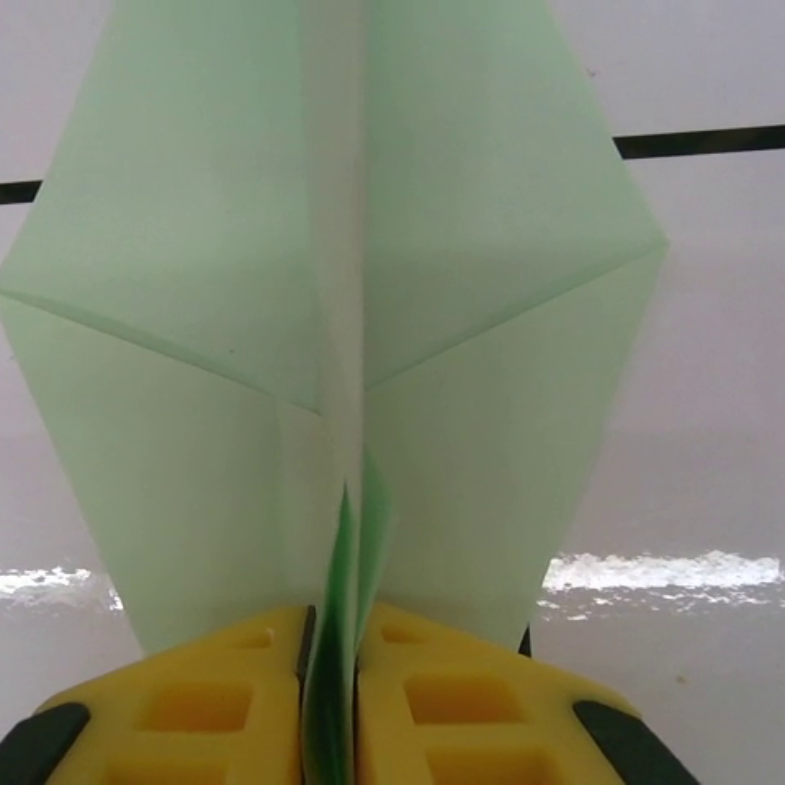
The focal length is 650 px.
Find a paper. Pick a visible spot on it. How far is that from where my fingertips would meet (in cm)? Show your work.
Where the fingertips would meet: at (327, 637), depth: about 9.3 cm
Paper: at (322, 285), depth: about 10.1 cm
Ahead = object depth - fingertip depth = 10.1 - 9.3 = 0.8 cm
Right of the fingertips: about -0.1 cm
Down from the fingertips: about -5.2 cm
Straight-line distance = sqrt(ahead^2 + right^2 + down^2) = sqrt(0.8^2 + (-0.1)^2 + (-5.2)^2) = 5.3 cm
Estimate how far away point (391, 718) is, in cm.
6.1
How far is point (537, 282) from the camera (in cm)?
9.9
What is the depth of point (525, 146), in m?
0.102
